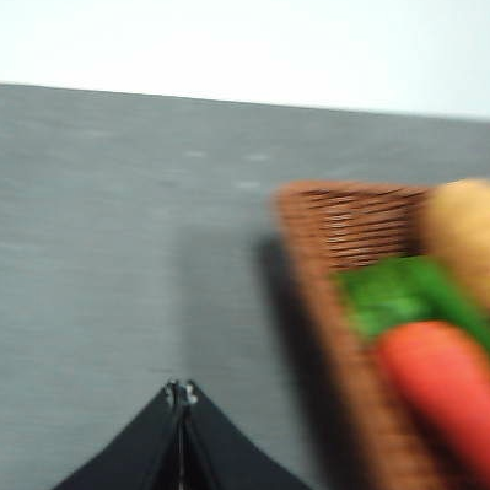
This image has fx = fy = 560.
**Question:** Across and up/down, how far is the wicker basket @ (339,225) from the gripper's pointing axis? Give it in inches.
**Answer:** The gripper should go 4.3 in to the right and 1.0 in down.

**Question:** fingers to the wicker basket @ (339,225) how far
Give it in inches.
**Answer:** Close to 11.3 in.

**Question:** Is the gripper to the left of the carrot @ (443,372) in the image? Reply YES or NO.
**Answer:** YES

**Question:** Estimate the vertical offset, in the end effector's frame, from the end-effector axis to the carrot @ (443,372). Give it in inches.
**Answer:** The up/down move of the end effector in its own frame that lines it up with the carrot @ (443,372) is 2.1 in down.

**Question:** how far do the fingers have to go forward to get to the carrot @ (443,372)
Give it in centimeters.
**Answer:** 11.0 cm.

